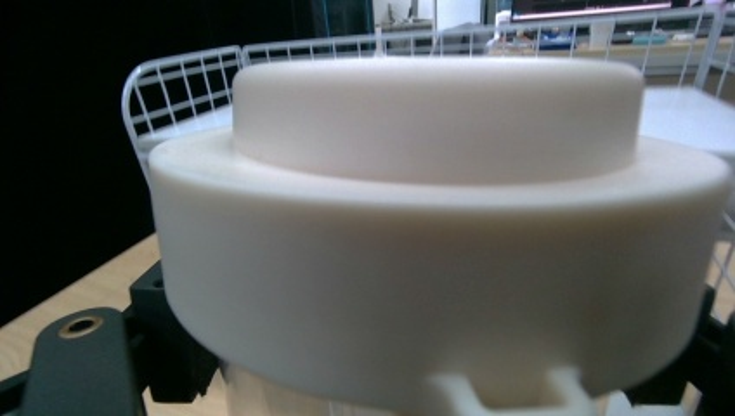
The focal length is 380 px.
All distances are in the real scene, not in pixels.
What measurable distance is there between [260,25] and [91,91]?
592mm

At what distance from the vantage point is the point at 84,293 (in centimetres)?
46.8

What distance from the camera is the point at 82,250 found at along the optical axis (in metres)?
0.993

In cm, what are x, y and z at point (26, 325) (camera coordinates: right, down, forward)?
(-38.6, 13.3, 42.5)

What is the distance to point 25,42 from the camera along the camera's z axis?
0.839m

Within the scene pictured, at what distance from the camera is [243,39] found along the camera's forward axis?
1.335m

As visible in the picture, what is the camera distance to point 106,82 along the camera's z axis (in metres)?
1.031

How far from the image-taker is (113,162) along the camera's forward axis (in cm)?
106.2

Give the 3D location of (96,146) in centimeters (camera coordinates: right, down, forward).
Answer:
(-73.3, -16.6, 101.2)

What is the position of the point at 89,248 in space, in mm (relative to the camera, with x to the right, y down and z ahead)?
(-749, 111, 1010)

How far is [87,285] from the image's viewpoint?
0.482 metres

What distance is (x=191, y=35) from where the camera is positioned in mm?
1315

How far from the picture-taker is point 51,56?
891 millimetres
